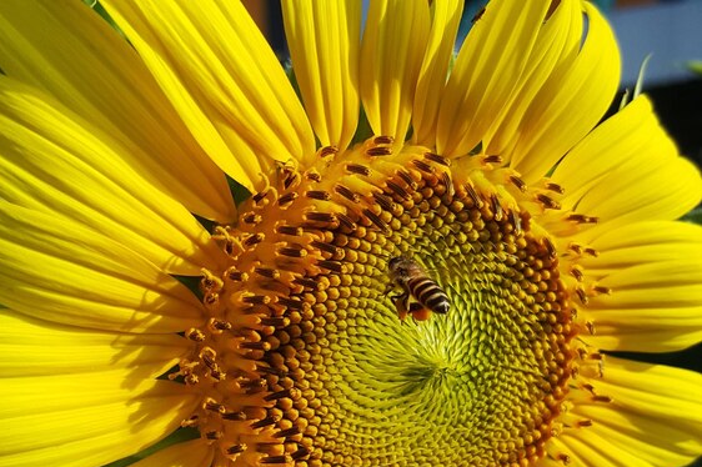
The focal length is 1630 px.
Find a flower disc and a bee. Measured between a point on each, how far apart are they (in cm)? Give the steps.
Flower disc: at (377, 377), depth ~ 25.8 cm
Bee: at (415, 290), depth ~ 25.1 cm
Gap in the image plane ~ 1.4 cm
Depth gap = 25.8 - 25.1 = 0.7 cm
Total distance = sqrt(gap in the image plane**2 + depth gap**2) = sqrt(1.4**2 + 0.7**2) = 1.6 cm
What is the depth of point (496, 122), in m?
0.260
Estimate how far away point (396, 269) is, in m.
0.253
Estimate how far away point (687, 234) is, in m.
0.275
